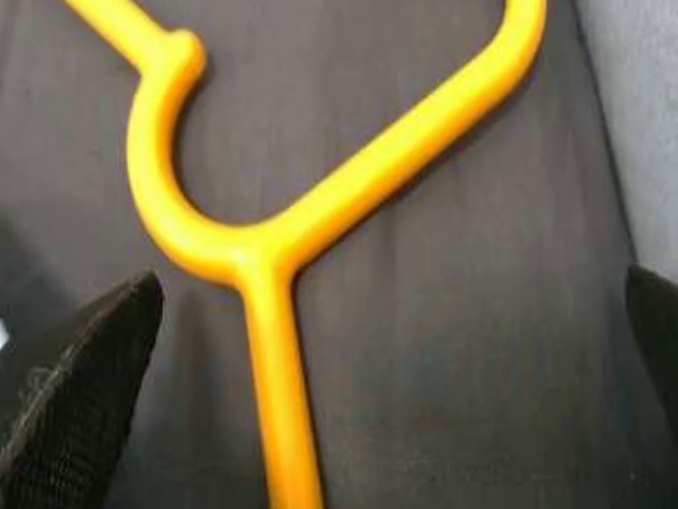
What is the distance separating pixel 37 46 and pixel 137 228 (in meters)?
0.057

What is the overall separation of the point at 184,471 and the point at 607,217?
11.2 cm

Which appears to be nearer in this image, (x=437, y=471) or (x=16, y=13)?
(x=437, y=471)

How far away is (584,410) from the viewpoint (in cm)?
12.7

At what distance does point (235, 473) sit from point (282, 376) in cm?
2.0

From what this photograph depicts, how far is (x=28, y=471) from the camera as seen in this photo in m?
0.075

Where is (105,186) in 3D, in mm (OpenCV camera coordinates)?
(-61, -13, 150)

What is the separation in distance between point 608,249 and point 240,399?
9.4 cm

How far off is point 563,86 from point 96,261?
12.7 centimetres

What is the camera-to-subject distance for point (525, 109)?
15.2cm

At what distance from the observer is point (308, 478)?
0.400 feet

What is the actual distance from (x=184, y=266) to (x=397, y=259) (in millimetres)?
53

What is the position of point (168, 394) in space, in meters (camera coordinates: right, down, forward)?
(-0.040, 0.025, 0.133)

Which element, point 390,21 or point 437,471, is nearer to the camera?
point 437,471

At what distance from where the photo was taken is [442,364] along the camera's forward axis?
13.1 centimetres

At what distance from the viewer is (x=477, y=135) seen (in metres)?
0.150

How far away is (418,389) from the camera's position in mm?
130

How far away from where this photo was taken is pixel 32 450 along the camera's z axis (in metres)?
0.076

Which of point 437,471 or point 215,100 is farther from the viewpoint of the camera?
point 215,100

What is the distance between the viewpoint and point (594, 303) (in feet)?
0.441

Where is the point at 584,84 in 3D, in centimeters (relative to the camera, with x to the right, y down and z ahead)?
(6.6, -3.4, 15.3)
